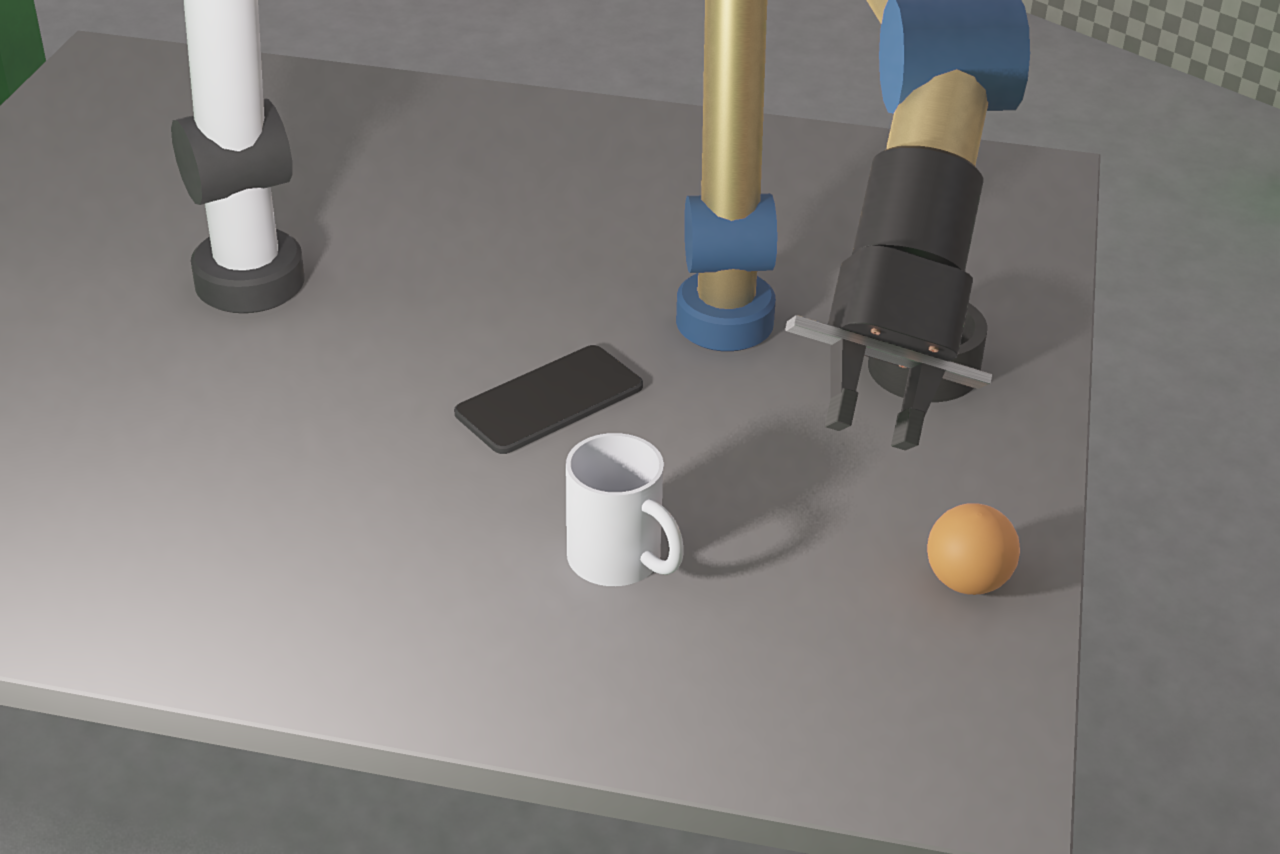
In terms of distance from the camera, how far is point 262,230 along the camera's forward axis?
1590mm

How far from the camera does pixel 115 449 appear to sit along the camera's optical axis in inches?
57.56

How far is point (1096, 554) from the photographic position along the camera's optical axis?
2761mm

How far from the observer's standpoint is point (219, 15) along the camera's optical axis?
1.426m

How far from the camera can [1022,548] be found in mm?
1389

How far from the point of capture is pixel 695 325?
1.571 meters

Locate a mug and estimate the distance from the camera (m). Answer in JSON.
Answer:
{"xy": [621, 520], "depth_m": 1.309}

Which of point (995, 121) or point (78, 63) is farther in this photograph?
point (995, 121)

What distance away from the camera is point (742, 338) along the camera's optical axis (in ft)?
5.150

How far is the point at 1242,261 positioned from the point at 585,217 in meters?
2.033

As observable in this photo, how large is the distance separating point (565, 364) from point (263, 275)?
282mm

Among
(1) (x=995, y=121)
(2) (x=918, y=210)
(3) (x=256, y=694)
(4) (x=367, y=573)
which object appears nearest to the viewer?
(2) (x=918, y=210)

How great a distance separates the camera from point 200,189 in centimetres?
153.0

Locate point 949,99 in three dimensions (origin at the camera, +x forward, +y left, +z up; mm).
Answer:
(1009, -171, 181)

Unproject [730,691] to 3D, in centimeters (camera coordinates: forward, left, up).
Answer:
(126.8, -6.3, -18.4)

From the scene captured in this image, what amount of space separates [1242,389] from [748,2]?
6.304 feet

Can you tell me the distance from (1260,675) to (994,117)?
5.260 ft

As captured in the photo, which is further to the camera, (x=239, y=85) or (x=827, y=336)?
(x=239, y=85)
